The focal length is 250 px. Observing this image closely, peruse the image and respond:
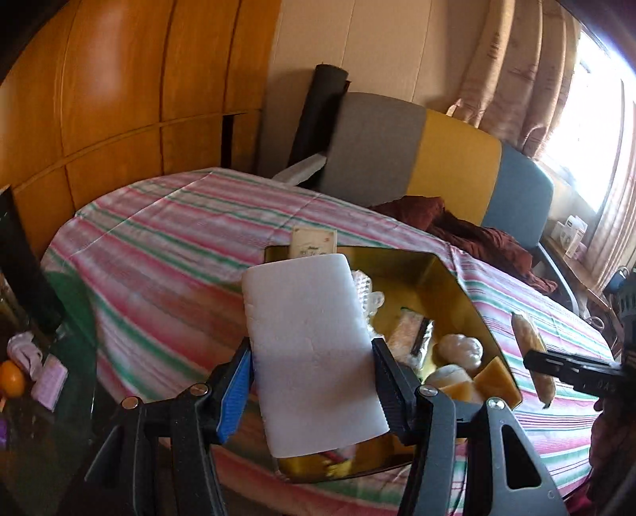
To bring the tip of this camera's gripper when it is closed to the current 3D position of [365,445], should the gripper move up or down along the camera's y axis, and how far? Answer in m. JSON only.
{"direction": "down", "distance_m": 0.125}

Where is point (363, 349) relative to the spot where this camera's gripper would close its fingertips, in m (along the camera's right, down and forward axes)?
(0.023, -0.003, -0.025)

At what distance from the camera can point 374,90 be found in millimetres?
951

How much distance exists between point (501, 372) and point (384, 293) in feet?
0.675

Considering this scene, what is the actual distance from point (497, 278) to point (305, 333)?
1.840ft

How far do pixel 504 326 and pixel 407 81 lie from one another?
120.9cm

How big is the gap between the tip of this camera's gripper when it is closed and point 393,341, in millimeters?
167

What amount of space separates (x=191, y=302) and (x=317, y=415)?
254 millimetres

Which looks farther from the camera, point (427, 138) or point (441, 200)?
point (427, 138)

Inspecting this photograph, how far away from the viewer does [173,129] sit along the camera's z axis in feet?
2.206

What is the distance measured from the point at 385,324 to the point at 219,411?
275mm

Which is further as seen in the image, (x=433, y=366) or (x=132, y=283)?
(x=132, y=283)

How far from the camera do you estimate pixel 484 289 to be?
1.331 feet

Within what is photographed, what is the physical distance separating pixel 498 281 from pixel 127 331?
69.6 cm

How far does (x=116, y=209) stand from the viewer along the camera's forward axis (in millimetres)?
439

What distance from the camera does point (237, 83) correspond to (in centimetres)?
85.1

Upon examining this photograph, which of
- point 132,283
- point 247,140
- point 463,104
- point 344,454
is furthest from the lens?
point 247,140

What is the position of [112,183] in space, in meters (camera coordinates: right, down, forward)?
(-0.613, -0.290, 0.519)

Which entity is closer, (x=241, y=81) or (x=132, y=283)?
(x=132, y=283)

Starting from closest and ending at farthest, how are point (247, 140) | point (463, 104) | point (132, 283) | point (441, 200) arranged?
point (132, 283), point (441, 200), point (463, 104), point (247, 140)

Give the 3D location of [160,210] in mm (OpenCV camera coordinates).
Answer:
(-338, -151, 454)

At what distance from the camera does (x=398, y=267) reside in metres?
0.375

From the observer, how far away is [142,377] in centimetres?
19.9

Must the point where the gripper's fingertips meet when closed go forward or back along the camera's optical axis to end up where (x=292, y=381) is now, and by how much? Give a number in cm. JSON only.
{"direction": "back", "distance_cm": 3.2}

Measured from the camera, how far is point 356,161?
37.77 inches

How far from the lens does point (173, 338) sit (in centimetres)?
24.4

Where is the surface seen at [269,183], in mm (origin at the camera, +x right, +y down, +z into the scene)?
(-115, -253, 617)
